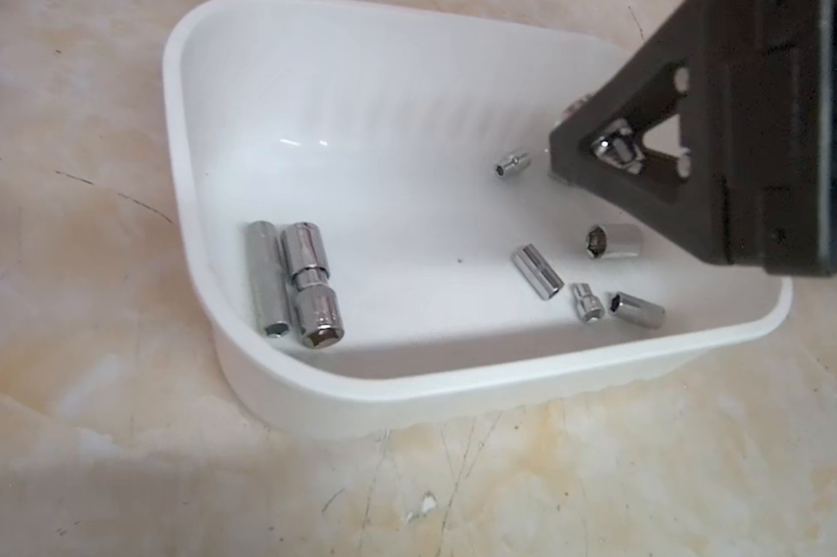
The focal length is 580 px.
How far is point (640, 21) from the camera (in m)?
0.487
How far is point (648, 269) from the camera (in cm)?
31.2
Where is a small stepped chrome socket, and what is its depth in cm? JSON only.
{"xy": [299, 240], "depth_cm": 23.2}
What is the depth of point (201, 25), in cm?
20.2
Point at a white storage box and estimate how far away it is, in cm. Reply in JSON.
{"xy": [346, 114], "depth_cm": 27.1}
